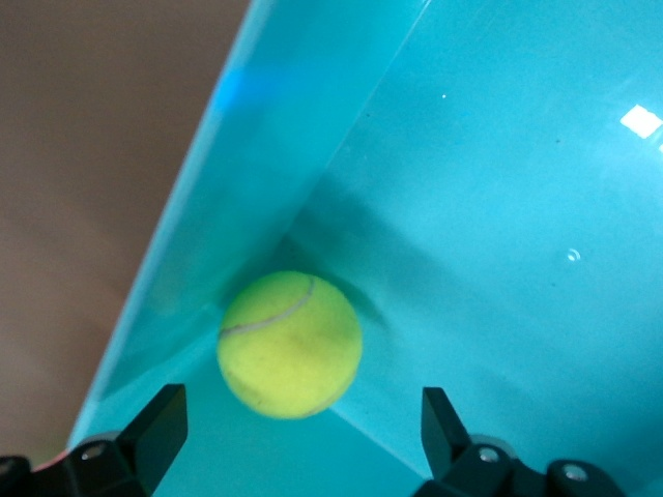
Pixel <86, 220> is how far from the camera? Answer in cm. 22.9 cm
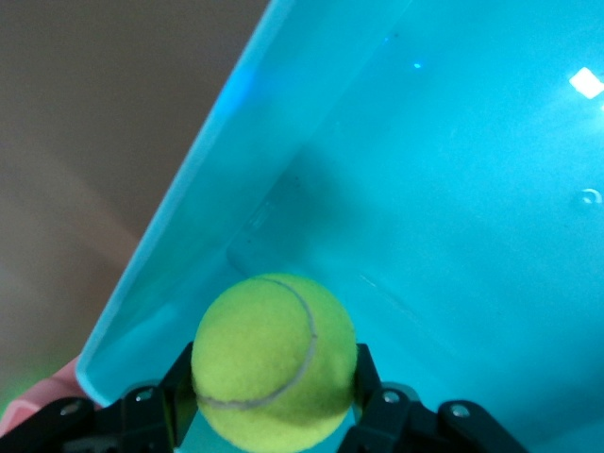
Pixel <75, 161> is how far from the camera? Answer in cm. 22.0 cm
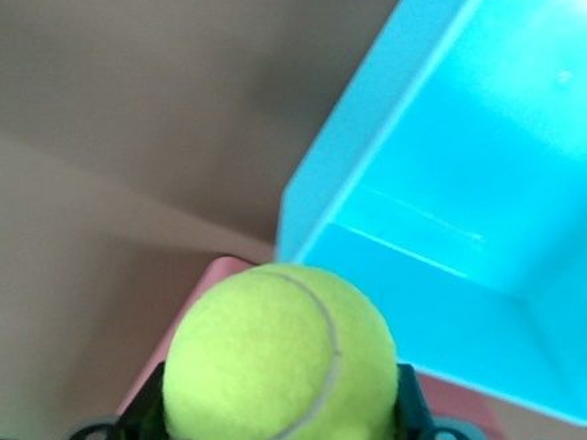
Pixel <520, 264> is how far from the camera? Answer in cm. 37.2 cm
